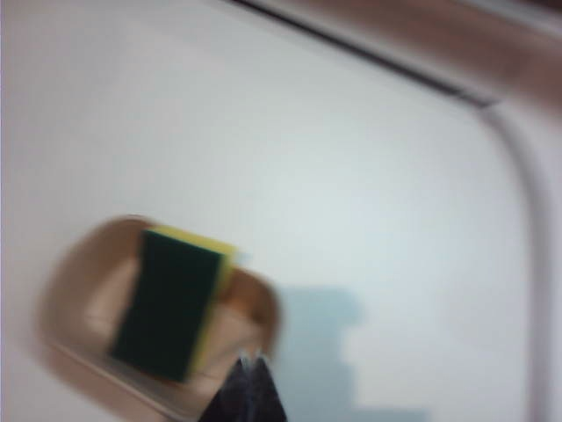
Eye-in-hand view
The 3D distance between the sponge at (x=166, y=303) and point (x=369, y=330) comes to 16.0 centimeters.
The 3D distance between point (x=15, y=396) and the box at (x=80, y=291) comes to 10.7 centimeters.
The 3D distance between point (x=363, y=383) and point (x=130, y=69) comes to 41.7 centimeters.
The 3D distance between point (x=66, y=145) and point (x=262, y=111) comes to 21.7 centimeters.
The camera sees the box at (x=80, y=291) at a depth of 31.8 centimeters.
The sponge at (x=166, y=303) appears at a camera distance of 29.5 centimeters.
